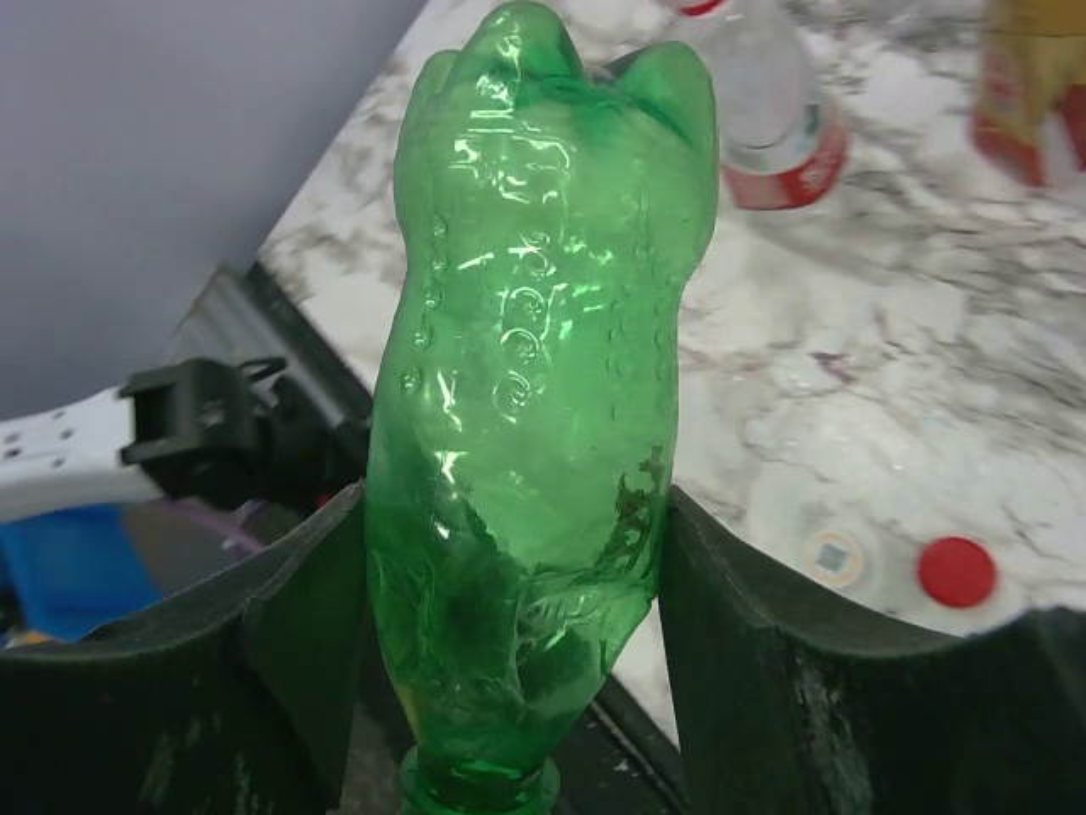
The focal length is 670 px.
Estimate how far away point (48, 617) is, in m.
0.500
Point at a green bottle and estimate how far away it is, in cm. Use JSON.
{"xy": [555, 187], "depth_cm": 10.2}
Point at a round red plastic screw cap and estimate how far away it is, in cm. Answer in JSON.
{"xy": [956, 569], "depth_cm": 30.2}
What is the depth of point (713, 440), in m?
0.380
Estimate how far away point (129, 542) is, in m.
0.624
